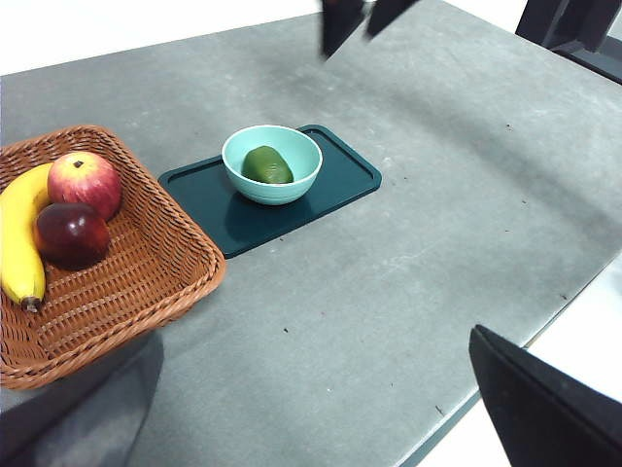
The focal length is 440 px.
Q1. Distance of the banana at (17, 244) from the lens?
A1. Roughly 40.8 centimeters

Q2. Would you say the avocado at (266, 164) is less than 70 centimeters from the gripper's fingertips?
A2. Yes

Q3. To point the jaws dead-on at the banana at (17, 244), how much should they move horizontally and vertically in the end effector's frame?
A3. 27.7 centimeters left, 8.1 centimeters down

